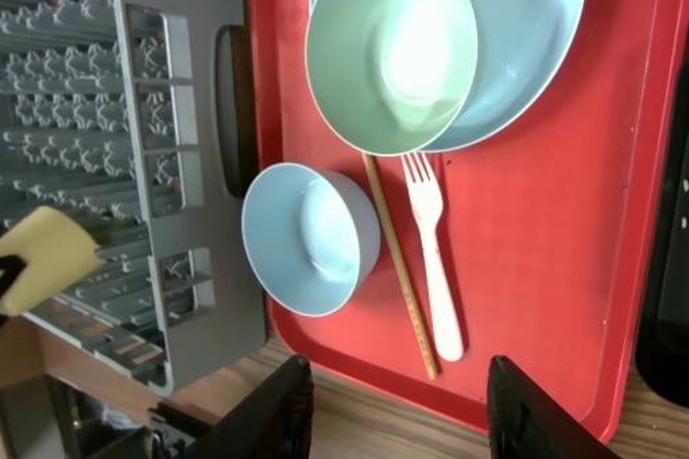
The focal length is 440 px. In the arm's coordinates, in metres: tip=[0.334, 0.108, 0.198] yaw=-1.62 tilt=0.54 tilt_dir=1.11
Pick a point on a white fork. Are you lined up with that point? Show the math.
White fork: at (425, 195)
Going straight down, the gripper lands at: (562, 208)
Offset right in the image ≈ -0.091 m
Offset up in the image ≈ 0.001 m
Image right, in the arm's axes = (cos(yaw), sin(yaw)) = (cos(-1.62), sin(-1.62)) = (-0.049, -0.999)
Image up, in the arm's axes = (-sin(yaw), cos(yaw)) = (0.999, -0.049)
Move = offset right × image right + offset up × image up = -0.091 × (-0.049, -0.999) + 0.001 × (0.999, -0.049) = (0.005, 0.091) m
New position = tip + move = (0.334, 0.108) + (0.005, 0.091) = (0.339, 0.199) m
Length of the move = √(0.005² + 0.091²) = 0.091 m
Lined up (within 0.02 m)? 0.091 ≥ 0.02, so no
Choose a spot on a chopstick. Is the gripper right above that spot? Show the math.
Chopstick: at (413, 308)
Going straight down, the gripper lands at: (562, 208)
Offset right in the image ≈ -0.102 m
Offset up in the image ≈ -0.090 m
Image right, in the arm's axes = (cos(yaw), sin(yaw)) = (cos(-1.62), sin(-1.62)) = (-0.049, -0.999)
Image up, in the arm's axes = (-sin(yaw), cos(yaw)) = (0.999, -0.049)
Move = offset right × image right + offset up × image up = -0.102 × (-0.049, -0.999) + (-0.090) × (0.999, -0.049) = (-0.085, 0.106) m
New position = tip + move = (0.334, 0.108) + (-0.085, 0.106) = (0.249, 0.214) m
Length of the move = √((-0.085)² + 0.106²) = 0.136 m
Lined up (within 0.02 m)? 0.136 ≥ 0.02, so no
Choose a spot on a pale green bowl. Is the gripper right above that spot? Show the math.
Pale green bowl: at (393, 31)
Going straight down, the gripper lands at: (562, 208)
Offset right in the image ≈ -0.119 m
Offset up in the image ≈ 0.111 m
Image right, in the arm's axes = (cos(yaw), sin(yaw)) = (cos(-1.62), sin(-1.62)) = (-0.049, -0.999)
Image up, in the arm's axes = (-sin(yaw), cos(yaw)) = (0.999, -0.049)
Move = offset right × image right + offset up × image up = -0.119 × (-0.049, -0.999) + 0.111 × (0.999, -0.049) = (0.117, 0.113) m
New position = tip + move = (0.334, 0.108) + (0.117, 0.113) = (0.451, 0.221) m
Length of the move = √(0.117² + 0.113²) = 0.163 m
Lined up (within 0.02 m)? 0.163 ≥ 0.02, so no
